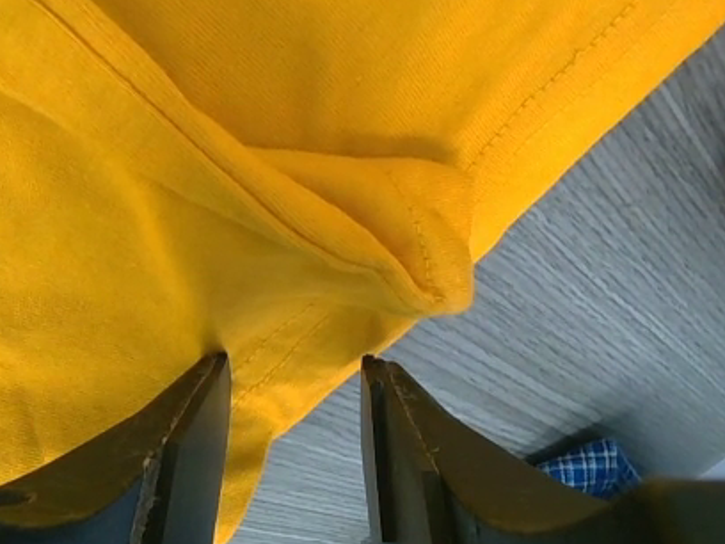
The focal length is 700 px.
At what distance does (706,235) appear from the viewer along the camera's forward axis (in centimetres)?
19.2

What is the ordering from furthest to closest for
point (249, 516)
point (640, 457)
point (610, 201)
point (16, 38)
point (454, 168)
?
point (640, 457), point (249, 516), point (610, 201), point (454, 168), point (16, 38)

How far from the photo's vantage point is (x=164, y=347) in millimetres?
138

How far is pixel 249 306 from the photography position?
5.34 inches

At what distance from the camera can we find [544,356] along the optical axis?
0.200 metres

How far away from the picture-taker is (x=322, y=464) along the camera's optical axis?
19.3 cm

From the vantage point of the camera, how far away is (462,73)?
4.96 inches

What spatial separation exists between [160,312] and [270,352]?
0.089 feet

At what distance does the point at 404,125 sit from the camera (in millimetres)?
129

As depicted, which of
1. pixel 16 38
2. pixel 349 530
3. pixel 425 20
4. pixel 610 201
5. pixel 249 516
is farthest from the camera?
pixel 349 530

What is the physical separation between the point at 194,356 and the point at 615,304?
0.118 m

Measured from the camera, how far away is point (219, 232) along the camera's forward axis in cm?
12.3

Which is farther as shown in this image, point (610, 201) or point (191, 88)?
point (610, 201)

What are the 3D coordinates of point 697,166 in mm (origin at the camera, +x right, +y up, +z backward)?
(79, 25, -171)

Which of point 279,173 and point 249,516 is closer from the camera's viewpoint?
point 279,173

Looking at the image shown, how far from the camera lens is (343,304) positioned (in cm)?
14.4

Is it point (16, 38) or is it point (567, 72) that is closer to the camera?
point (16, 38)

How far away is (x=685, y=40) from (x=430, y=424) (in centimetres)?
9.0

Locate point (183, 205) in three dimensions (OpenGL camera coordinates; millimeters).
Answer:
(-31, 11, -118)

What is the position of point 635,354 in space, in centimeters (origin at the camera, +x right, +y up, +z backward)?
(8.3, -2.6, -22.0)

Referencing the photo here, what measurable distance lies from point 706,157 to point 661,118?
23 millimetres

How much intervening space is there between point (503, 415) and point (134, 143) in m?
0.146

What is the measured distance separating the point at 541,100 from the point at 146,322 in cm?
8.7
